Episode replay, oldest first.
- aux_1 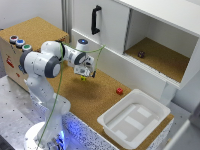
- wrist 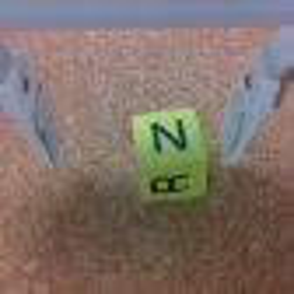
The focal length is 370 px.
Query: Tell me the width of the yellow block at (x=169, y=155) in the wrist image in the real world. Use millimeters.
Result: 32
